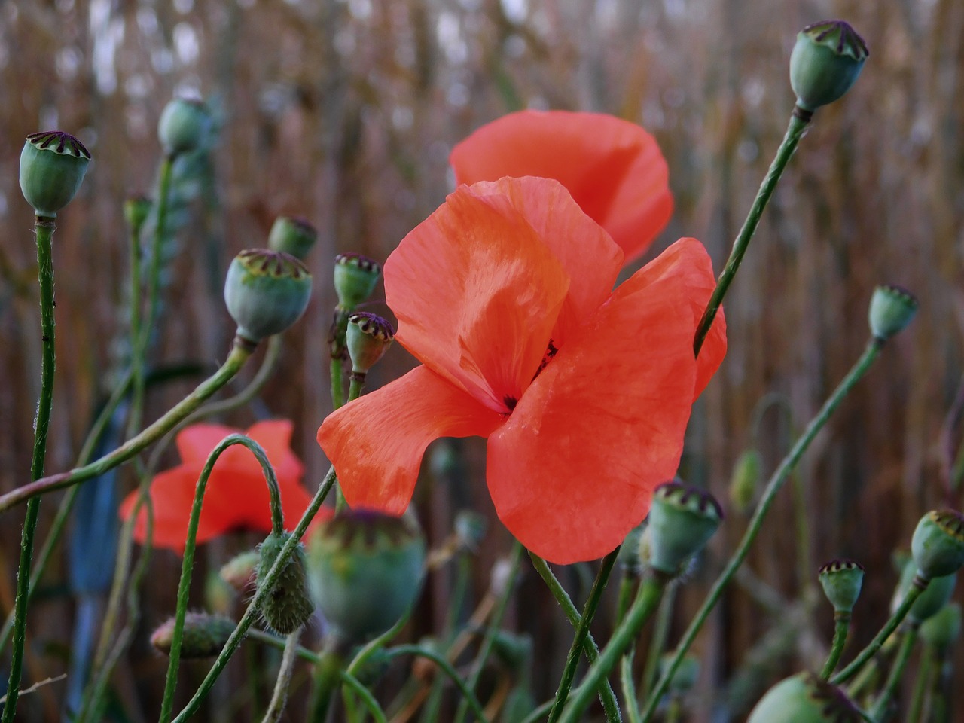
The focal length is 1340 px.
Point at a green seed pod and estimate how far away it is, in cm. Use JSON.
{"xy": [367, 571], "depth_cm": 16.1}
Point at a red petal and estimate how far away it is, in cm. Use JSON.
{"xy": [477, 295], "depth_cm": 24.6}
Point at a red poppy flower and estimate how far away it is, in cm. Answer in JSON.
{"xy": [535, 365], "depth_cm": 24.4}
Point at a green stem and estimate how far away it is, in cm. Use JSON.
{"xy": [751, 222], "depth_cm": 20.1}
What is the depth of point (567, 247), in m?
0.24
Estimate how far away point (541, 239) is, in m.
0.23
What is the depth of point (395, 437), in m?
0.23
